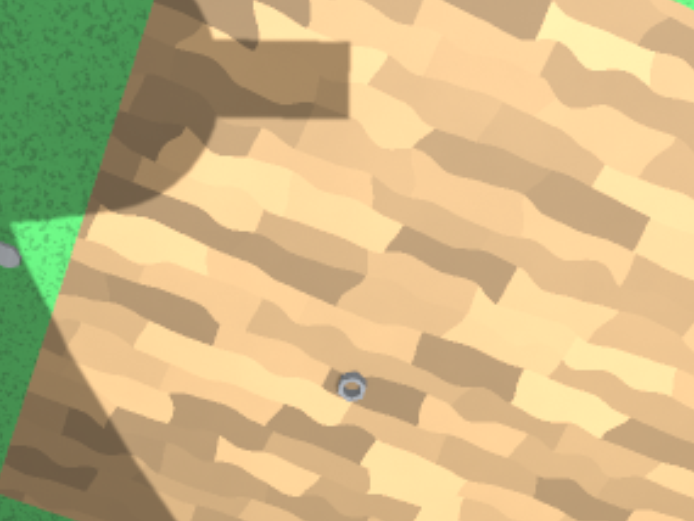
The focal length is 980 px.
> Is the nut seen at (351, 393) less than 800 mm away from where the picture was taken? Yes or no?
Yes.
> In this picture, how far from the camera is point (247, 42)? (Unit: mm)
About 315 mm.
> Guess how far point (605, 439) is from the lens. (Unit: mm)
About 373 mm.
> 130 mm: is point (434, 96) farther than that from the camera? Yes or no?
Yes.
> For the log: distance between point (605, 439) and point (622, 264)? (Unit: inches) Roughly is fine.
About 3 in.
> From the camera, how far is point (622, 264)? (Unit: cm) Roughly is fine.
About 34 cm.
